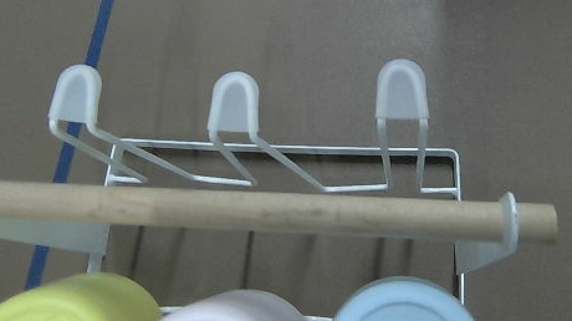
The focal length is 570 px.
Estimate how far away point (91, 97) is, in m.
0.24
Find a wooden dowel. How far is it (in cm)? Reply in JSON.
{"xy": [131, 204], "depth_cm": 20.2}
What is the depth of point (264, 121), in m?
0.40
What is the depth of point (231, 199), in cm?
20.1
